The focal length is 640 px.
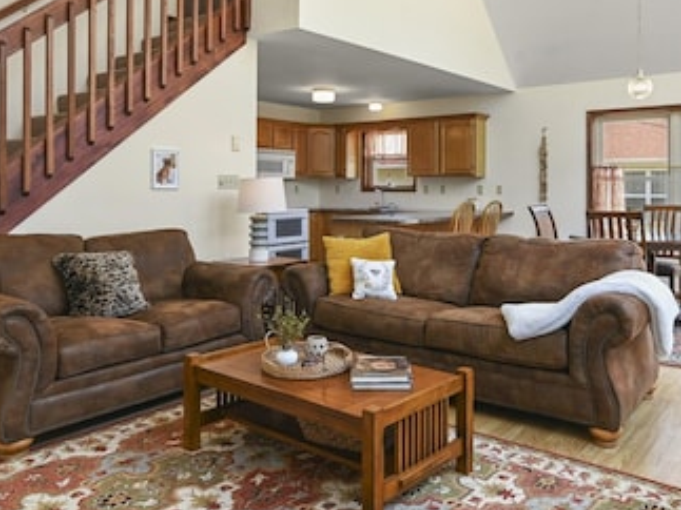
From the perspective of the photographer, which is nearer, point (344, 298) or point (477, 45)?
point (344, 298)

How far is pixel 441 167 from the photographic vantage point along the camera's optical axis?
785cm

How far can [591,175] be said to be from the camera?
6.89 metres

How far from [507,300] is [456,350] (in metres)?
0.59

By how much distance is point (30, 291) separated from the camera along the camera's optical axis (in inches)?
143

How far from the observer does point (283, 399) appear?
2.59m

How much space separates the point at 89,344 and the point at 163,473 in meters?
0.78

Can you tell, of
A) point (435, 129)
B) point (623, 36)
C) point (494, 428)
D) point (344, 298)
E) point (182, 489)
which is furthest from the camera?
point (435, 129)

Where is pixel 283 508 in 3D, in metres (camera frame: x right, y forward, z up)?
(-0.19, 2.49, -0.91)

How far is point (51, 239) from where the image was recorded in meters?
3.87

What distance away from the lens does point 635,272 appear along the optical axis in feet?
11.0

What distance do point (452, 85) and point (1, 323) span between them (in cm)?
528

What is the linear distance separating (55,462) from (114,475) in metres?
0.32

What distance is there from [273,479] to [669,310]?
6.93 ft

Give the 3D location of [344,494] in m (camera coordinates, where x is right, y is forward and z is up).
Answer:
(0.03, 2.58, -0.90)

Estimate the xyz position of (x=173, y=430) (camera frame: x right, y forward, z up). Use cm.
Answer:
(-79, 331, -83)

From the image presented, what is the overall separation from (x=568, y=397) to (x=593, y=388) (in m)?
0.13

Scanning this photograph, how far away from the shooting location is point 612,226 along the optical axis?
504 centimetres

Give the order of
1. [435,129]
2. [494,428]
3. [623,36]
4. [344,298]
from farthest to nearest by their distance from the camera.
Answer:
[435,129] > [623,36] > [344,298] > [494,428]

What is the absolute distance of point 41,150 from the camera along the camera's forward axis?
404cm

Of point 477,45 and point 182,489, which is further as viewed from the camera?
point 477,45

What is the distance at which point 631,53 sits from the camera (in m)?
6.16

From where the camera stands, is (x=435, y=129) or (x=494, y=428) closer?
(x=494, y=428)
